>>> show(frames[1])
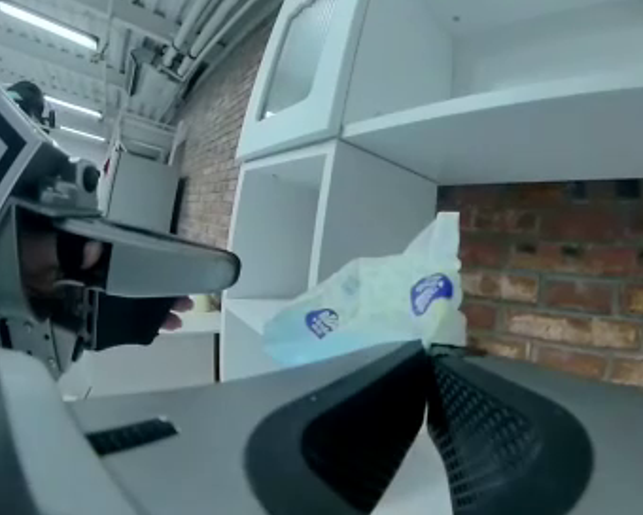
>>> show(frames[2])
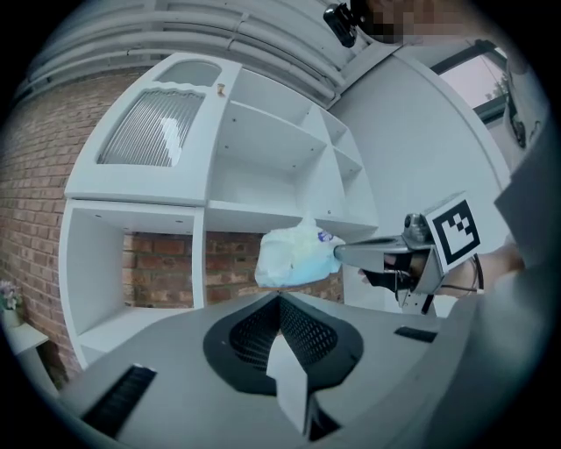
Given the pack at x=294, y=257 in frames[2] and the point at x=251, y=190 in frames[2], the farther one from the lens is the point at x=251, y=190 in frames[2].
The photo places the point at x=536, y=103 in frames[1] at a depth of 14.1 cm.
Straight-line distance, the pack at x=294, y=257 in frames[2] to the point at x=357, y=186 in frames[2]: 65.4 cm.
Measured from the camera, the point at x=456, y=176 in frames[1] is 38.2 cm away.
